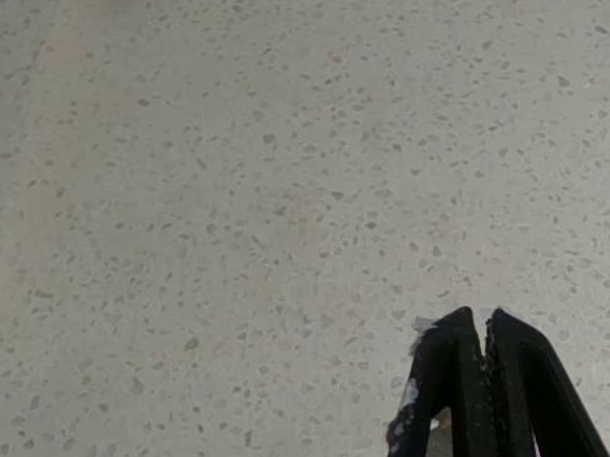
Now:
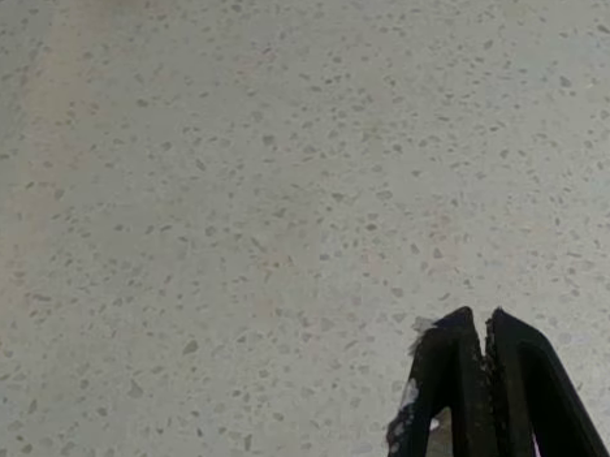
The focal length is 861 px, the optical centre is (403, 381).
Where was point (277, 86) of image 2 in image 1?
[278, 86]
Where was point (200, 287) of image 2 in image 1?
[201, 284]
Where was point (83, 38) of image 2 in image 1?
[85, 38]
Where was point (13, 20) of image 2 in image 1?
[15, 20]
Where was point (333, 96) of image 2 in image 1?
[333, 96]
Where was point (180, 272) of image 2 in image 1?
[181, 270]
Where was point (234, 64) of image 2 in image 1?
[235, 64]
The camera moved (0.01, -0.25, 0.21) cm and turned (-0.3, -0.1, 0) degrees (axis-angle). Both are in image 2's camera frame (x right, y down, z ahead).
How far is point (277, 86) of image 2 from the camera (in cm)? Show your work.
Same point in image 1: (278, 86)
Lens distortion: small
Corrected for the turn = (278, 86) rotated by (0.3, 0.1, 0) degrees = (279, 81)
Parallax in y = 81 - 86 = -5 px, too small to triangulate
Depth ≈ 33.6 cm
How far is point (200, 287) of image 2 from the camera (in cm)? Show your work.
Same point in image 1: (201, 284)
Lens distortion: small
Corrected for the turn = (201, 284) rotated by (0.3, 0.1, 0) degrees = (202, 279)
Parallax in y = 279 - 287 = -8 px, too small to triangulate
Depth ≈ 29.9 cm
